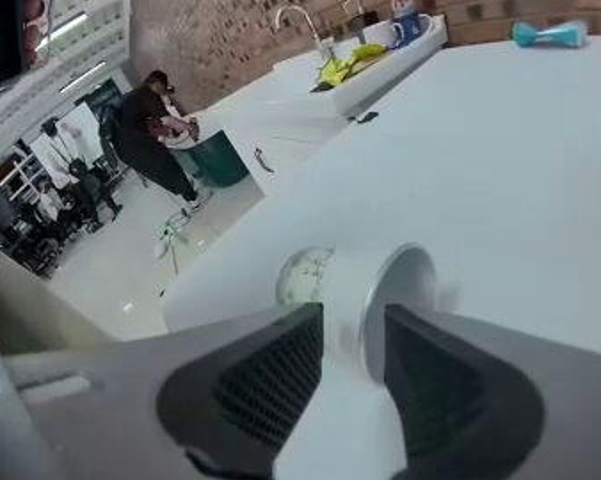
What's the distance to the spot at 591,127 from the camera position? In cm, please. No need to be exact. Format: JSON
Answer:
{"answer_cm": 16}
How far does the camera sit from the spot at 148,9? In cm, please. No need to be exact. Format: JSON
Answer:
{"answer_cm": 221}
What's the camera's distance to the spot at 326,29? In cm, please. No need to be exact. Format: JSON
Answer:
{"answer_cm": 87}
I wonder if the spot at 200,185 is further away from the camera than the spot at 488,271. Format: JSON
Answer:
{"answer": true}
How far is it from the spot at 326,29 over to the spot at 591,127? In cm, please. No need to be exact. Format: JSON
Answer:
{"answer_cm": 105}
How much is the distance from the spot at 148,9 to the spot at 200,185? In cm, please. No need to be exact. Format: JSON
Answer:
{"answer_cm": 214}
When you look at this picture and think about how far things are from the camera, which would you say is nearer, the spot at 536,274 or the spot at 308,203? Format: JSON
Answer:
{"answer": "spot at 536,274"}
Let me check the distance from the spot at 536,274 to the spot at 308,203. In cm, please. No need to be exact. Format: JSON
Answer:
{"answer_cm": 24}
